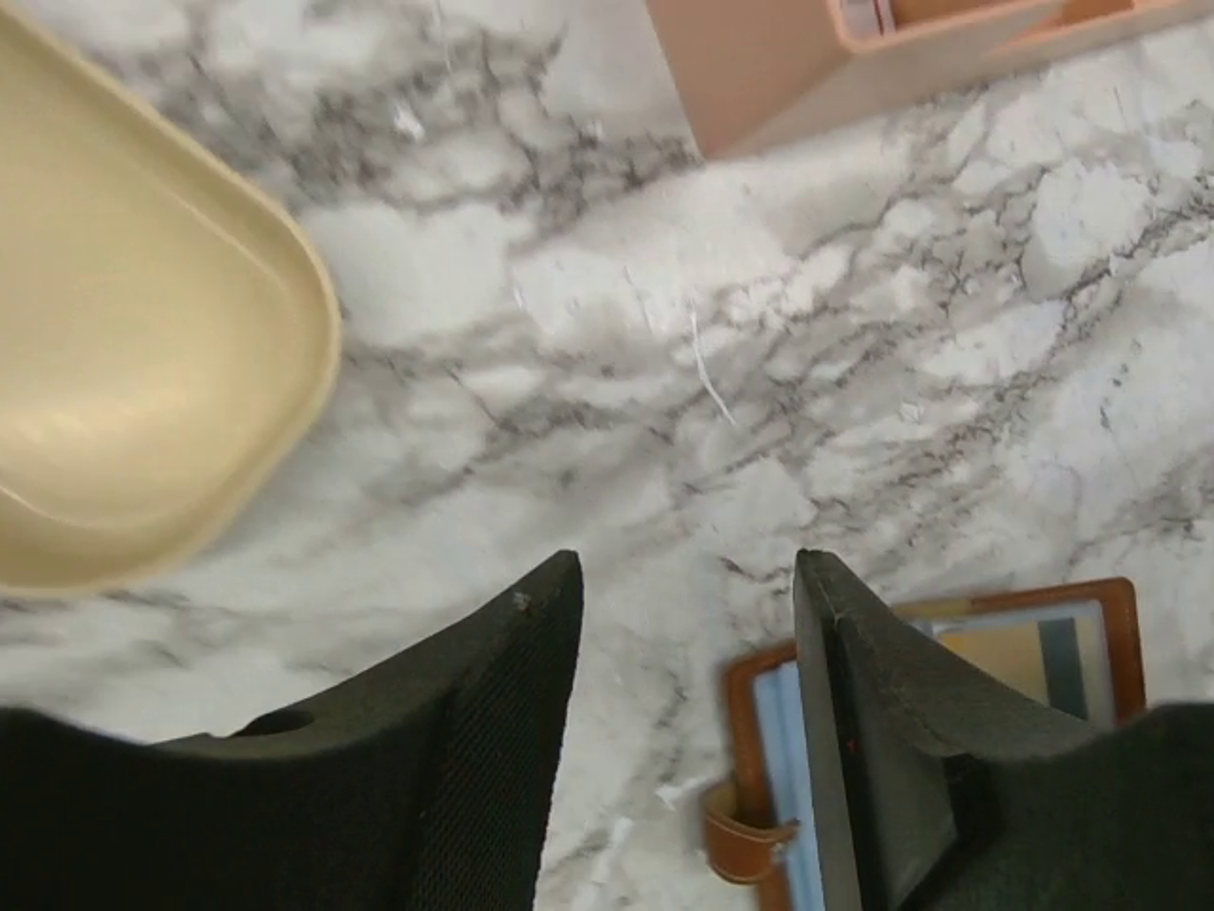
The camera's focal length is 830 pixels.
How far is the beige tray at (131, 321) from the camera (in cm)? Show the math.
Actual size ~ 11.7 cm
Edges: (128, 95), (128, 579)
Size in pixels = 579 - 95 = 484 px
Depth = focal length * actual size / size in pixels = 830 * 11.7 / 484 = 20.1 cm
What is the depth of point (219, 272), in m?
0.216
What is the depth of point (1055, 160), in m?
0.333
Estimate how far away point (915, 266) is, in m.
0.307
